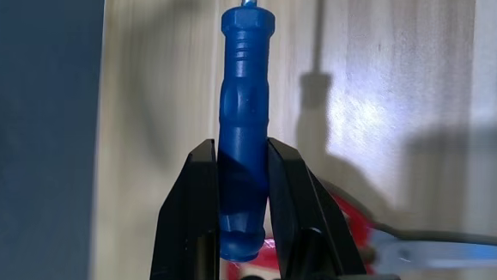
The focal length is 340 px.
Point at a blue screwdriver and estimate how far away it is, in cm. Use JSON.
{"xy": [243, 167], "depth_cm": 12.1}
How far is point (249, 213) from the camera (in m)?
0.121
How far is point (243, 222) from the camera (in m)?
0.120
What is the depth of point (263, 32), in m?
0.117
